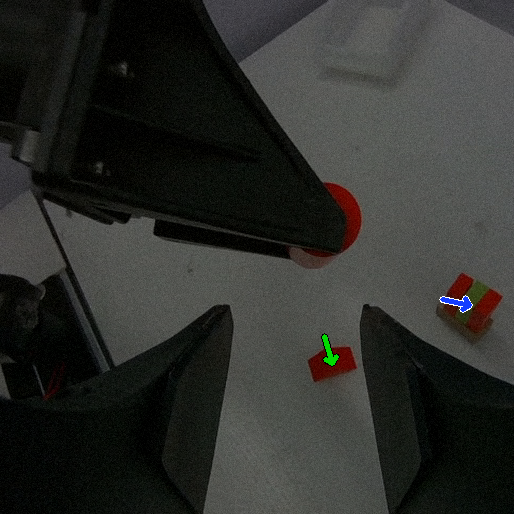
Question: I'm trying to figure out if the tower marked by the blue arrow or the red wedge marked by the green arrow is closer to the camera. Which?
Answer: tower

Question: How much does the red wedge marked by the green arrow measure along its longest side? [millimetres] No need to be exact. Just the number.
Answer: 47

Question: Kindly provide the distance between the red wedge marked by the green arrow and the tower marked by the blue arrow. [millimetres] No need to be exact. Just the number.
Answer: 145

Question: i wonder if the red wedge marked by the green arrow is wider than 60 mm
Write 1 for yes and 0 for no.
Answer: 0

